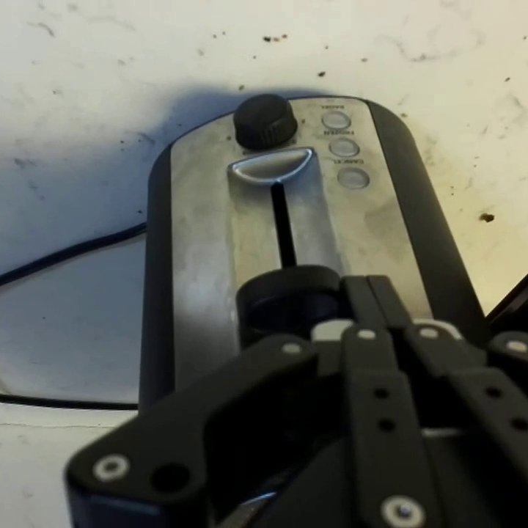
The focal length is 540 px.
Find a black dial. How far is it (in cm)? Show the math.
Location: (266, 122)
Edges: (235, 128), (294, 116)
Apparent span = √((294 - 235)² + (128 - 116)²) = 60 px
Real span ≈ 2.7 cm
Distance from the camera = focal length × real span / apparent span = 540 × 2.7 / 60 = 24.3 cm
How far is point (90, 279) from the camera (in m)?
0.366
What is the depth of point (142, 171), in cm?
30.5
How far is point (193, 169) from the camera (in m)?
0.247
